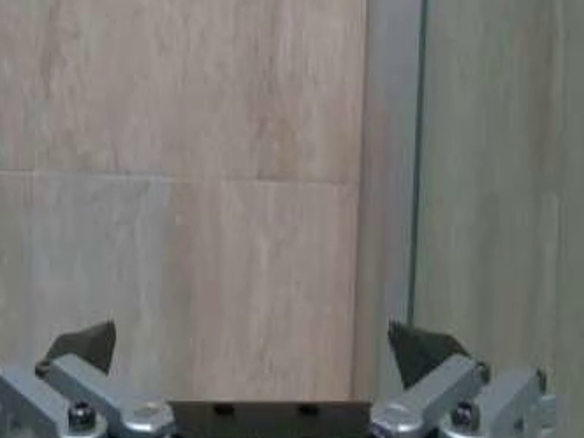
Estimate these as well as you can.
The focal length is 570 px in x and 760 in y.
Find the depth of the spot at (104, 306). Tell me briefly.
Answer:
Roughly 0.403 m from the viewpoint.
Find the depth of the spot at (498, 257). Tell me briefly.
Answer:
Roughly 0.504 m from the viewpoint.
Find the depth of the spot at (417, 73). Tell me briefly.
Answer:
Roughly 0.420 m from the viewpoint.
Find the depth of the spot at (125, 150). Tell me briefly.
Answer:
Roughly 0.395 m from the viewpoint.
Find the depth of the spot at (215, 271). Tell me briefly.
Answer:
Roughly 0.424 m from the viewpoint.
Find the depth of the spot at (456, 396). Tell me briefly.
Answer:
Roughly 0.148 m from the viewpoint.
